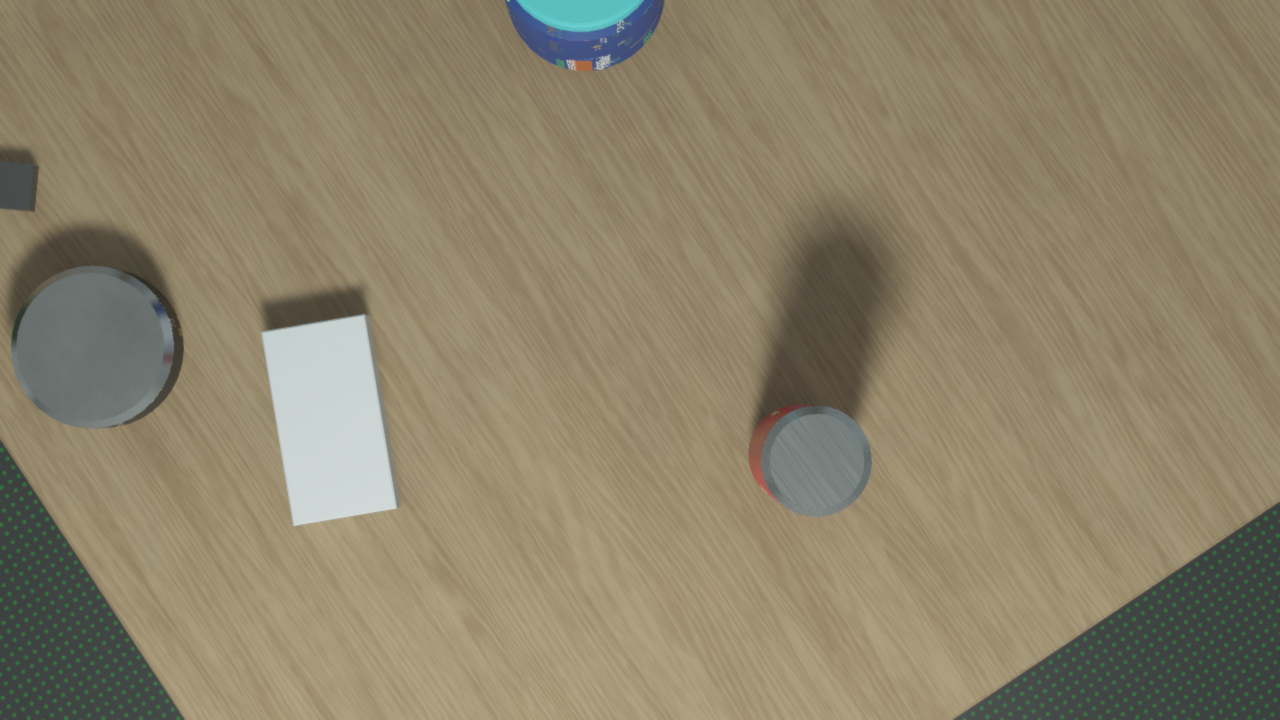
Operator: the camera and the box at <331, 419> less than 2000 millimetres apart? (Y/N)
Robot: Y
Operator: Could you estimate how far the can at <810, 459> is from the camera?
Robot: Approximately 1066 millimetres
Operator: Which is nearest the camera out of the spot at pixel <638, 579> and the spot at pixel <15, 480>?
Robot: The spot at pixel <638, 579>
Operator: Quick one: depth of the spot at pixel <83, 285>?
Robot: Approximately 1167 millimetres
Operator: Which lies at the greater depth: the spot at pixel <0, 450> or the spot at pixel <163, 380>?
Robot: The spot at pixel <0, 450>
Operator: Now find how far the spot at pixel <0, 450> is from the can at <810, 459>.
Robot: Approximately 1166 millimetres
